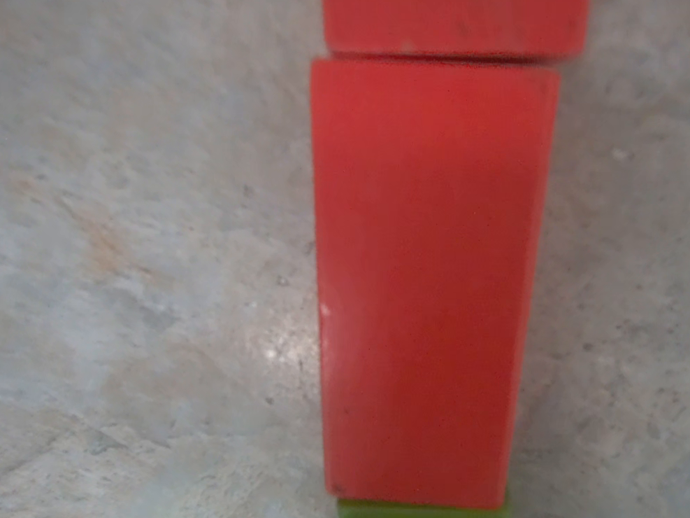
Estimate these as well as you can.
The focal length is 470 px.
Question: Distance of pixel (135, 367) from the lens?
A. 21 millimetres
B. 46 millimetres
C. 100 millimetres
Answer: C

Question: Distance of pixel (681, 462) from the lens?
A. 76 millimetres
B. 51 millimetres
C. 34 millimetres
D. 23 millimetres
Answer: A

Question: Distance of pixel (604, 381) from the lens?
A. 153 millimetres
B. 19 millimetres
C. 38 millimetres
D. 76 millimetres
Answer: D

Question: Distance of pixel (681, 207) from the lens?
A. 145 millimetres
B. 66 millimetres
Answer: B

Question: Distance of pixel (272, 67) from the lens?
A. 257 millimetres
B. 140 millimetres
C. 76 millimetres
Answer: C

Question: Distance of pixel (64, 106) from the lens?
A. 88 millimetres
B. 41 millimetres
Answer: A

